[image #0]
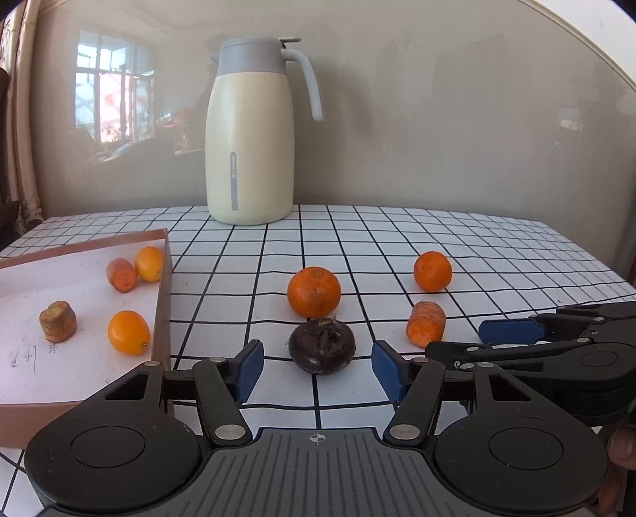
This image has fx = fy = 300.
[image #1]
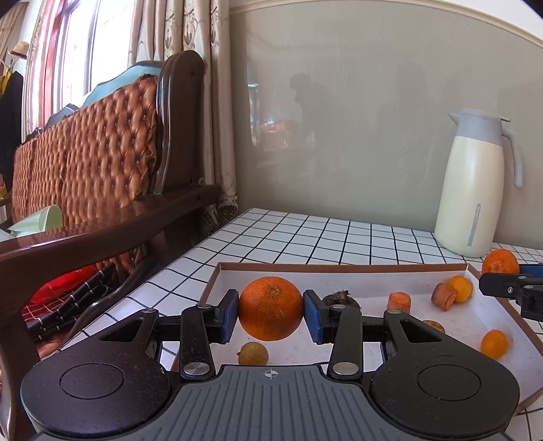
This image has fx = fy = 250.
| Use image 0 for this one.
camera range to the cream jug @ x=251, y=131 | 35.0 cm. |
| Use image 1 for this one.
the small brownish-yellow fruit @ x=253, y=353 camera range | 19.3 cm. |
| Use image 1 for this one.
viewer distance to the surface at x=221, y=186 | 61.9 cm. |
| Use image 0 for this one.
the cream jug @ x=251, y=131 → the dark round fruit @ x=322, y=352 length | 30.4 cm. |
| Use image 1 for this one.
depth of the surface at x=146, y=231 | 38.4 cm. |
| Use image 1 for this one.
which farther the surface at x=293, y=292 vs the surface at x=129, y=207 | The surface at x=129, y=207. |
